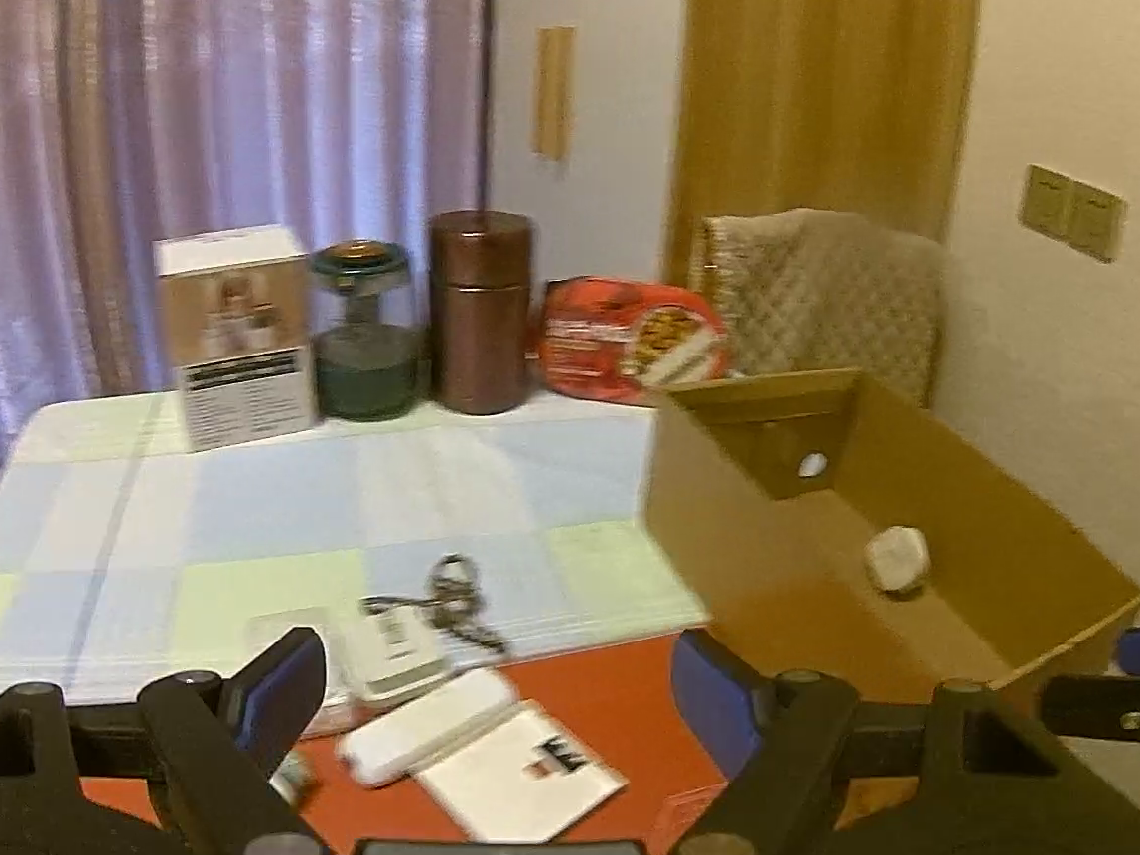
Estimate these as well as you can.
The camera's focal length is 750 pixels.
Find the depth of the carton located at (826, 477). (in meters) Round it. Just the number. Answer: 0.65
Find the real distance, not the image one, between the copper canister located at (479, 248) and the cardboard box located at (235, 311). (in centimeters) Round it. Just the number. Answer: 23
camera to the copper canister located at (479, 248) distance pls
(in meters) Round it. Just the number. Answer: 0.68
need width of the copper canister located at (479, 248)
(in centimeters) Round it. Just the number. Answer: 10
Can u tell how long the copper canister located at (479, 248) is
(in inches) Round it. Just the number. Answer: 8
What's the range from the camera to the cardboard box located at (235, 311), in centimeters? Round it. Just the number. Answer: 62
